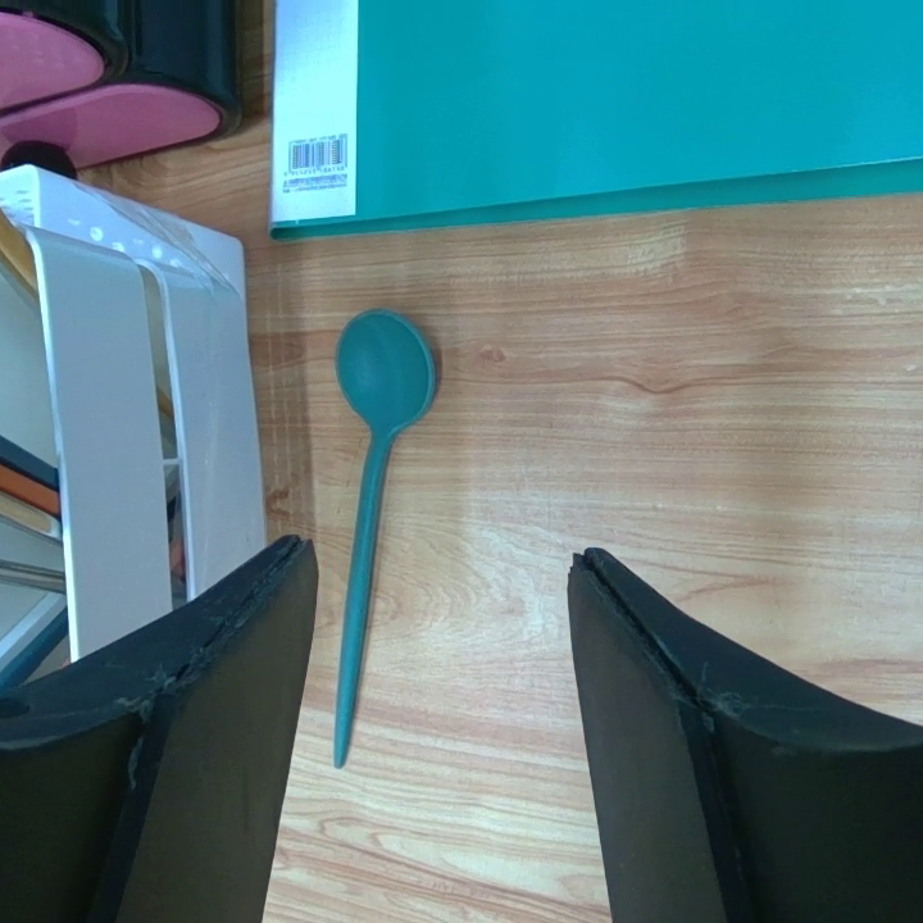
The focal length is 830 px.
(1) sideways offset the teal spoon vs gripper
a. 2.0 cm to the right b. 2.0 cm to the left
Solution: b.
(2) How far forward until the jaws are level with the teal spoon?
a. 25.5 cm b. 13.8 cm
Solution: b.
